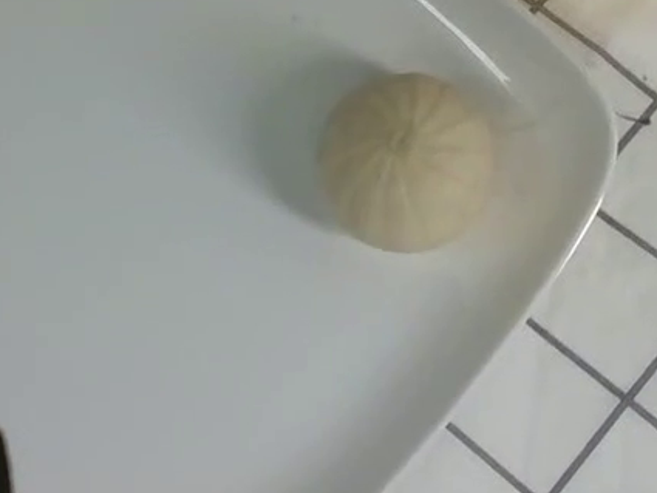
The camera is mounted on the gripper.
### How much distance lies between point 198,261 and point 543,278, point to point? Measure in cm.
Around 10.3 cm, point to point.

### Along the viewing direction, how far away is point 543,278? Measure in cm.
About 40.8 cm from the camera.

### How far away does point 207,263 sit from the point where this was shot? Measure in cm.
I'd say 42.5 cm.

